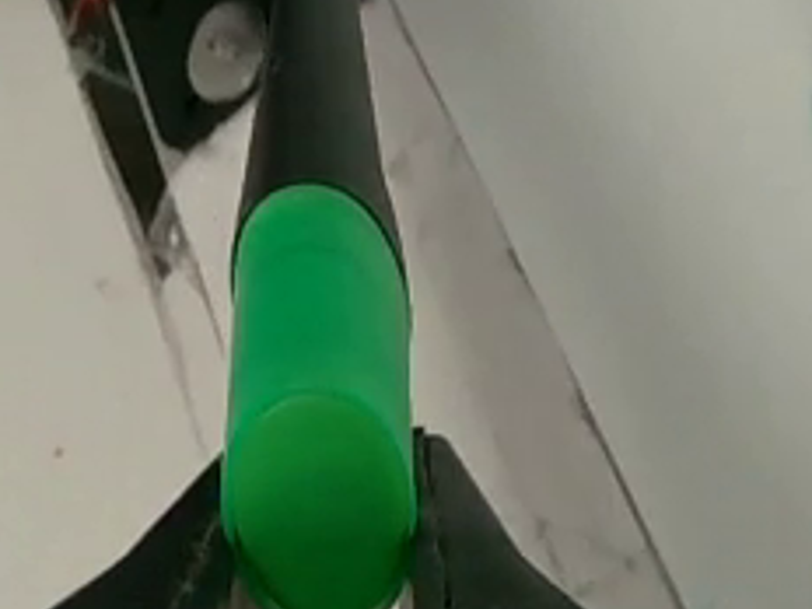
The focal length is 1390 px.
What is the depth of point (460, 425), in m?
0.32
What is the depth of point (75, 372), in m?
0.42
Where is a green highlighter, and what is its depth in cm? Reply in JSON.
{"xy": [323, 502], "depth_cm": 11.2}
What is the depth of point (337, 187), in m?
0.14
